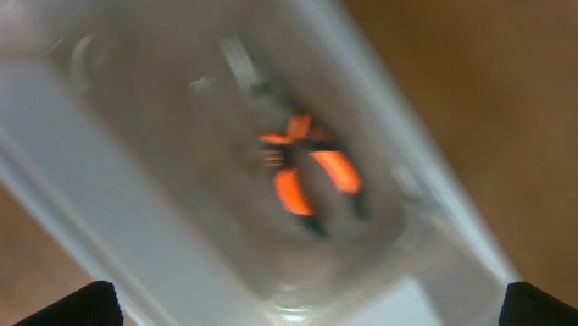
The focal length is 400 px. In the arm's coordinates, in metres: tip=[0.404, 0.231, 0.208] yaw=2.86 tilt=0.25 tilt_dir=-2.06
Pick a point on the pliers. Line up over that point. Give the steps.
Pliers: at (296, 132)
Where the gripper would land: (295, 149)
Gap right in the image ~ 0.001 m
Gap up in the image ~ 0.014 m
Image right, in the arm's axes = (cos(yaw), sin(yaw)) = (cos(2.86), sin(2.86)) = (-0.961, 0.278)
Image up, in the arm's axes = (-sin(yaw), cos(yaw)) = (-0.278, -0.961)
Move = gap right * image right + gap up * image up = 0.001 * (-0.961, 0.278) + 0.014 * (-0.278, -0.961) = (-0.005, -0.013) m
Goal = tip + move = (0.404, 0.231) + (-0.005, -0.013) = (0.399, 0.218) m
Distance to move = sqrt((-0.005)**2 + (-0.013)**2) = 0.014 m
Lined up to begin with (within 0.02 m)? 0.014 < 0.02, so yes
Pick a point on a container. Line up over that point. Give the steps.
Container: at (83, 84)
Where the gripper would land: (295, 149)
Gap right in the image ~ -0.160 m
Gap up in the image ~ 0.049 m
Image right, in the arm's axes = (cos(yaw), sin(yaw)) = (cos(2.86), sin(2.86)) = (-0.961, 0.278)
Image up, in the arm's axes = (-sin(yaw), cos(yaw)) = (-0.278, -0.961)
Move = gap right * image right + gap up * image up = -0.160 * (-0.961, 0.278) + 0.049 * (-0.278, -0.961) = (0.140, -0.092) m
Goal = tip + move = (0.404, 0.231) + (0.140, -0.092) = (0.544, 0.139) m
Distance to move = sqrt(0.140**2 + (-0.092)**2) = 0.168 m
Lined up to begin with (within 0.02 m)? 0.168 >= 0.02, so no
